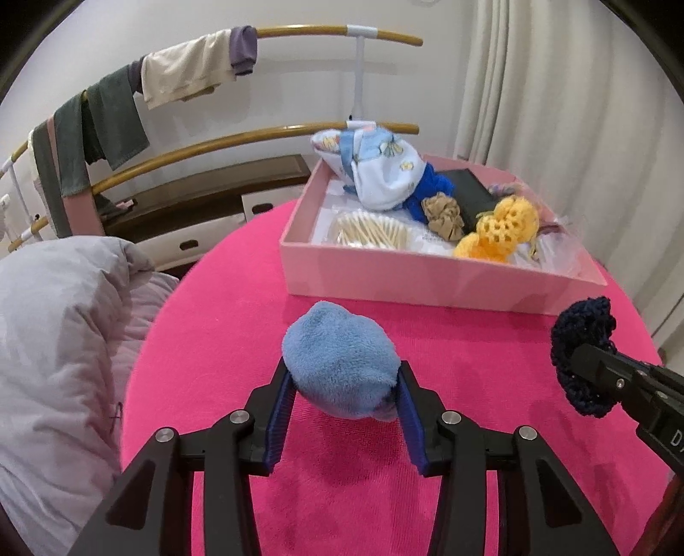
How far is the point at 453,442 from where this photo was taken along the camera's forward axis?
69mm

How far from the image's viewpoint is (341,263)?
17.6cm

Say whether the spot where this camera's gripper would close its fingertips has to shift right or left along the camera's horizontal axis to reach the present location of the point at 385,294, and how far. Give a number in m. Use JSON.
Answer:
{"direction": "right", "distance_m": 0.033}

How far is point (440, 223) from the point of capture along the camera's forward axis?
0.243 metres

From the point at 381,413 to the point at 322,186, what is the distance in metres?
0.265

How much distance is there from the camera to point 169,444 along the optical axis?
6.0 centimetres

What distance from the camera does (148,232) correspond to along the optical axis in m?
1.006

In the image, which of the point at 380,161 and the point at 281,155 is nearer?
the point at 380,161

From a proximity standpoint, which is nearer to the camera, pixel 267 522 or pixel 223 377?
pixel 267 522

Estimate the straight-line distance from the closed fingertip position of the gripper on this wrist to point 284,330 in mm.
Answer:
67

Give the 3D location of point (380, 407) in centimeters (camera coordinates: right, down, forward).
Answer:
(1.7, 4.6, 10.7)

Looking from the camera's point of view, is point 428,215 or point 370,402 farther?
point 428,215

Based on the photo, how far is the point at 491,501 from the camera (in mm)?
97

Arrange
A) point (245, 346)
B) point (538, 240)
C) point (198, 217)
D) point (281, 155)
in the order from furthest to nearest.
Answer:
point (281, 155)
point (198, 217)
point (538, 240)
point (245, 346)

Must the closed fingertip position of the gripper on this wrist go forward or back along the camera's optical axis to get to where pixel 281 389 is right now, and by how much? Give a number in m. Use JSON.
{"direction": "back", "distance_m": 0.032}

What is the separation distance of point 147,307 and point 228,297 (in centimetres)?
38.4

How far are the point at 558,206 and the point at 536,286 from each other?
1.132 m

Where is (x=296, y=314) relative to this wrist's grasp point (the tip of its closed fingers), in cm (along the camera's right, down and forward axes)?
(-3.2, -2.4, 6.2)

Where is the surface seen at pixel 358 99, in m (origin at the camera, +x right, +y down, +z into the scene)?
(0.080, -0.899, 0.945)

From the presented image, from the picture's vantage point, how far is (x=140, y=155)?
0.968 m

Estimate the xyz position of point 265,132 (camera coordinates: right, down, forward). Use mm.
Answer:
(-303, -668, 883)

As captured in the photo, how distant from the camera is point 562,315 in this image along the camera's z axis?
11.0cm

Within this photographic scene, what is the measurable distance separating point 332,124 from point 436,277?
3.441 feet

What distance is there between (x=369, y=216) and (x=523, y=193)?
8.53 inches

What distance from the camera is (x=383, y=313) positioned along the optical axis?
19.4 cm

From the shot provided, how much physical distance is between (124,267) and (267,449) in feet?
1.638

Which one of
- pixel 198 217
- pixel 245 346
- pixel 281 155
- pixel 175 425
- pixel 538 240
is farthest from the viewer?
pixel 281 155
